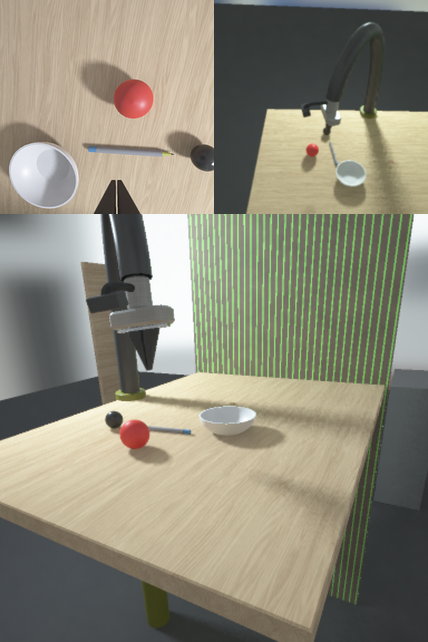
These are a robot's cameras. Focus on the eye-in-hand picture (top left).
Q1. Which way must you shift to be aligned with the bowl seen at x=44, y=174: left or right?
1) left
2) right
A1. 1

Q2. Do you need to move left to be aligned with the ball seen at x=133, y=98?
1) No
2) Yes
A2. 1

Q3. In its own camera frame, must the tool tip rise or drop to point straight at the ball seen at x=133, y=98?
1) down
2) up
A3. 2

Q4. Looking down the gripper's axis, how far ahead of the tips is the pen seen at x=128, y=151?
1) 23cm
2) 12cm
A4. 2

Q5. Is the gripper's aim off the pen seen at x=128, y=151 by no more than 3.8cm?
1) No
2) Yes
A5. 1

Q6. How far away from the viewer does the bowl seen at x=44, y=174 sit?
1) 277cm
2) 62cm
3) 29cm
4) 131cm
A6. 3

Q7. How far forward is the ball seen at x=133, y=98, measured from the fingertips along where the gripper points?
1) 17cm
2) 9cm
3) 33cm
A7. 2

